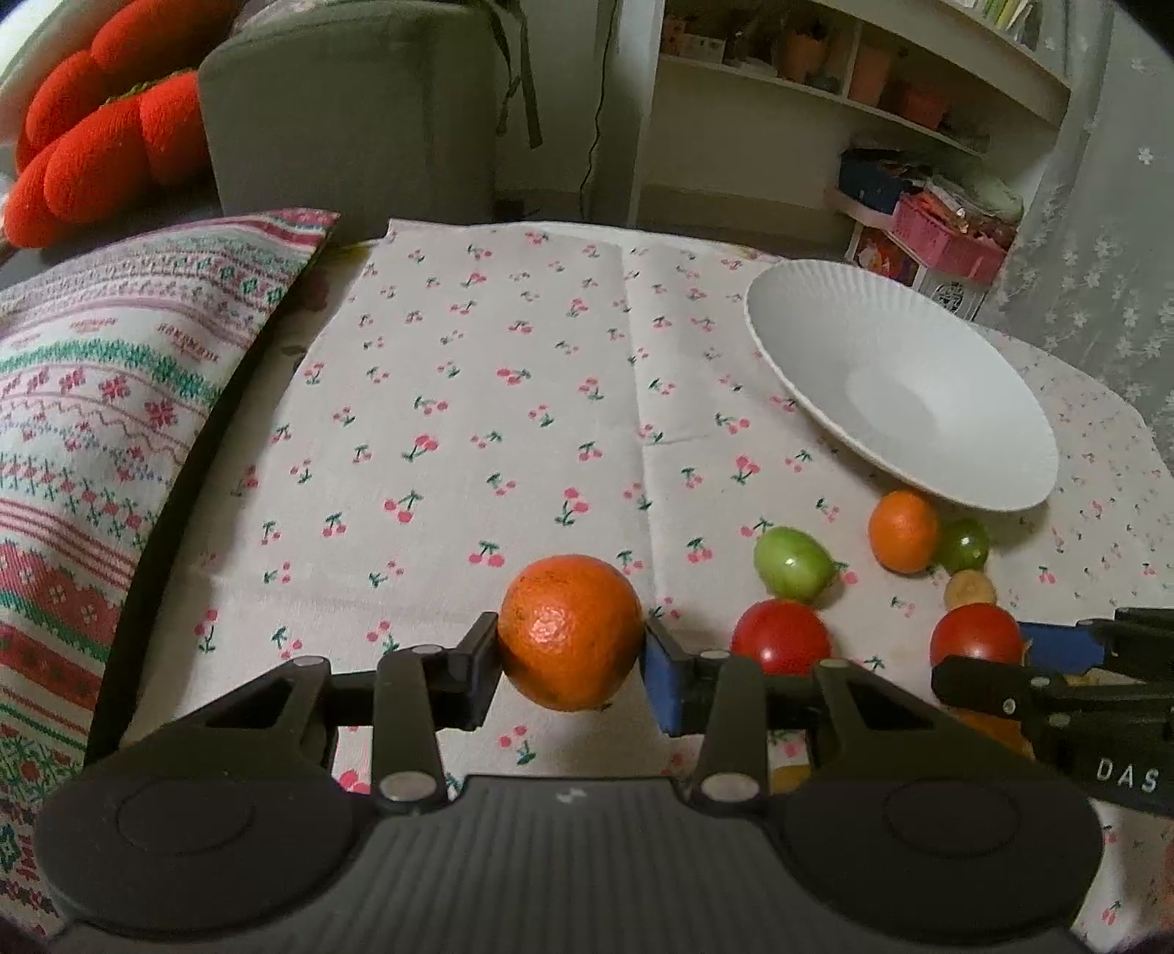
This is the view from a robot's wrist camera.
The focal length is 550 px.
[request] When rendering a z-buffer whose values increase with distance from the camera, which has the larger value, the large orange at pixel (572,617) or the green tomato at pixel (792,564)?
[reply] the green tomato
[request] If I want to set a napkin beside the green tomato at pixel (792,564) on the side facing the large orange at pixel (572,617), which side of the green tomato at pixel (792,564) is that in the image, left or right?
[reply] left
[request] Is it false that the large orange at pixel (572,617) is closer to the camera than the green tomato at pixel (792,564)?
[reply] no
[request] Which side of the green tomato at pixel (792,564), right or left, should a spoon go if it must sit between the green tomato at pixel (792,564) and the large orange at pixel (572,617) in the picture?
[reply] left
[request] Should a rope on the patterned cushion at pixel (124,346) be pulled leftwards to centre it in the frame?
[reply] no
